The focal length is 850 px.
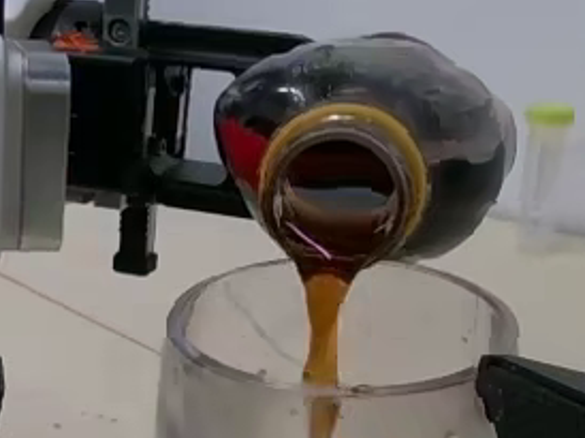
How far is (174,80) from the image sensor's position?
0.232 meters

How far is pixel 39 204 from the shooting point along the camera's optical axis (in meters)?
0.187

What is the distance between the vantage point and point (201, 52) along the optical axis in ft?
0.727

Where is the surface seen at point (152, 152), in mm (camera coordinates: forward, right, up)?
(227, -38, 18)

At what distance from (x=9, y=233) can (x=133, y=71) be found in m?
0.056

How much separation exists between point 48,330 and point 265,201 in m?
0.423

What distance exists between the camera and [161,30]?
0.729ft

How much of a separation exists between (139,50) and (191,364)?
0.110m

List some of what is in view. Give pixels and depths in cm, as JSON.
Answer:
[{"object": "bottle", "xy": [370, 152], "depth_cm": 13.8}]

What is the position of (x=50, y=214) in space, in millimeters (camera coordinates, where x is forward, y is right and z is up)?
(189, -55, 1)

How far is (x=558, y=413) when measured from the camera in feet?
0.289

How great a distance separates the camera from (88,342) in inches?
20.47

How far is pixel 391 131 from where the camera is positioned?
0.455ft

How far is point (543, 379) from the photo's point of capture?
3.67 inches
